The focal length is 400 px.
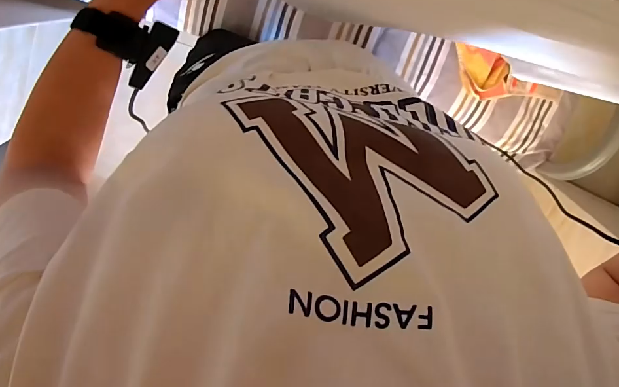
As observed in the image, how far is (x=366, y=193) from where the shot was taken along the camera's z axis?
199 millimetres

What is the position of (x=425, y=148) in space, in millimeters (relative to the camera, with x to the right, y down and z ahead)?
(68, -26, 230)

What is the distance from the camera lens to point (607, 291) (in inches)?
11.40

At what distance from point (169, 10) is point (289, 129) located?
691 millimetres

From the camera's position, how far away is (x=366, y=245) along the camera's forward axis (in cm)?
18.3

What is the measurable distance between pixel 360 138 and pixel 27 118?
10.56 inches

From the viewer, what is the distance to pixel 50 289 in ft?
0.514

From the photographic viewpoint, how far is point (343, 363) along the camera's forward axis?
154 mm

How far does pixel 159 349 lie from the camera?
14.6 cm

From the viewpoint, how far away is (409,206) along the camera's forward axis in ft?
0.664

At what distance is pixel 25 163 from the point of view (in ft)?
0.884

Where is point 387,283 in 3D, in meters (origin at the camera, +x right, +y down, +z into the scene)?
(0.035, 0.042, 0.180)

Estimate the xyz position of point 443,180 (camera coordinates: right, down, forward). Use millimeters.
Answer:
(76, -7, 220)

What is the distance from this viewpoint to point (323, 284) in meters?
0.175
